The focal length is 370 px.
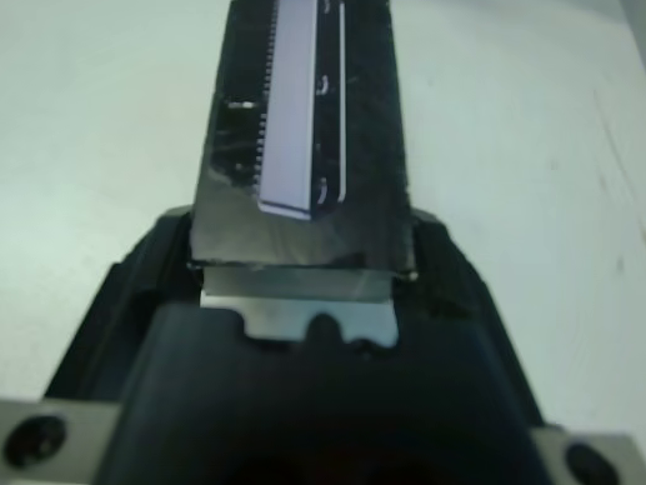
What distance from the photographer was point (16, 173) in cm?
13.4

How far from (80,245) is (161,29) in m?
0.119

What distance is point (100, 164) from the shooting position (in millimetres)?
145

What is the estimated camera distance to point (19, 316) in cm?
11.7

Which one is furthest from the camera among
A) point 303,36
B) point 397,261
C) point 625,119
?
point 625,119

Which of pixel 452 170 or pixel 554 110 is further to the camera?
pixel 554 110

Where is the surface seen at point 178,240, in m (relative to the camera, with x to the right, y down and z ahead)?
(-0.035, 0.000, 0.086)

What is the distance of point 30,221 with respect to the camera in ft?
0.424

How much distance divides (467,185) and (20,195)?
19.8 cm

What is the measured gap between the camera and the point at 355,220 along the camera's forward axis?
0.091 m

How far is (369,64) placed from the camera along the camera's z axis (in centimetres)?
11.2

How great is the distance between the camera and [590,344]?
0.178 m

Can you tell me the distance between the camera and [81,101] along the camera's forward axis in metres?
0.153

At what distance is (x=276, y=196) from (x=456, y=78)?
0.584 ft

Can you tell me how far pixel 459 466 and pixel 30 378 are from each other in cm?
13.2

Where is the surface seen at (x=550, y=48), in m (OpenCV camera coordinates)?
(0.152, -0.130, 0.258)

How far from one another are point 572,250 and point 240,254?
0.182m

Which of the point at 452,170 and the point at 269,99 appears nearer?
the point at 269,99

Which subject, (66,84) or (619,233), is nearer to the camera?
(66,84)

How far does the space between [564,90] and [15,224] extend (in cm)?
30.2

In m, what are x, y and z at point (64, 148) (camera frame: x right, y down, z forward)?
(-0.106, -0.039, 0.143)

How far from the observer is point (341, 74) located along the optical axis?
0.109 m

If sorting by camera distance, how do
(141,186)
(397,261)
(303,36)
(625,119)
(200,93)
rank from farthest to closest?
(625,119)
(200,93)
(141,186)
(303,36)
(397,261)
